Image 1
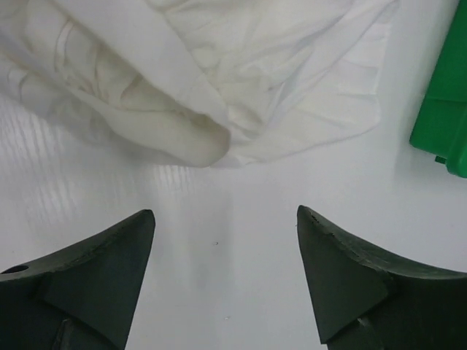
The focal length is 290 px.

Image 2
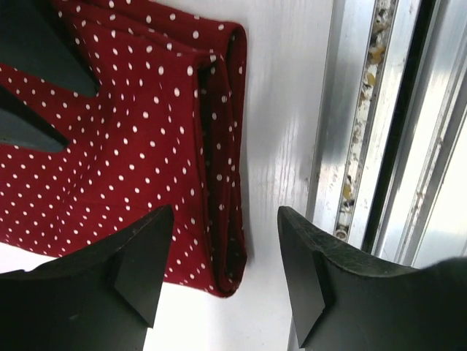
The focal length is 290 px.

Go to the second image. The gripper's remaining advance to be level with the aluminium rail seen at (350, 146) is 2.7 centimeters.
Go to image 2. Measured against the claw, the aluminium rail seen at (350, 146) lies right.
